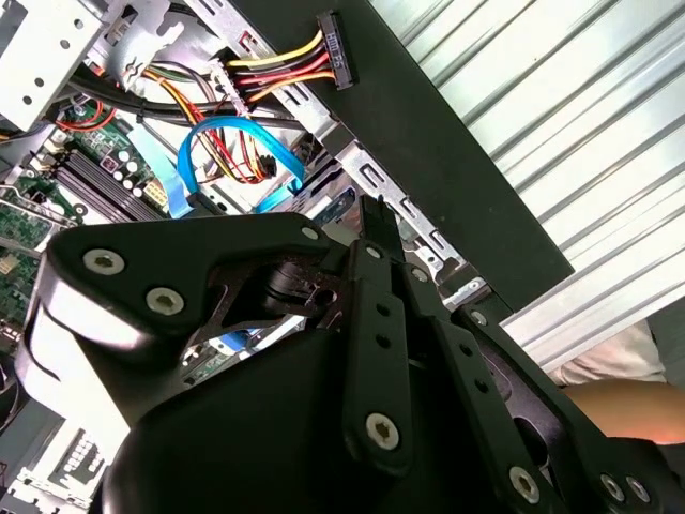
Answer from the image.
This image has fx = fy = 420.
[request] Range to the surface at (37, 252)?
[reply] 369mm
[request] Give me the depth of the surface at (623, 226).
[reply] 390mm
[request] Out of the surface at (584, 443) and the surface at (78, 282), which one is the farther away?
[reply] the surface at (584, 443)
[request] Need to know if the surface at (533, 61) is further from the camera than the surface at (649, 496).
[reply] yes
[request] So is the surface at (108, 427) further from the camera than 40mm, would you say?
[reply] yes
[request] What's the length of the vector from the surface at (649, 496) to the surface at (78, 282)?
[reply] 112mm
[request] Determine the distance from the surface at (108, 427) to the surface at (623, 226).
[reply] 444mm
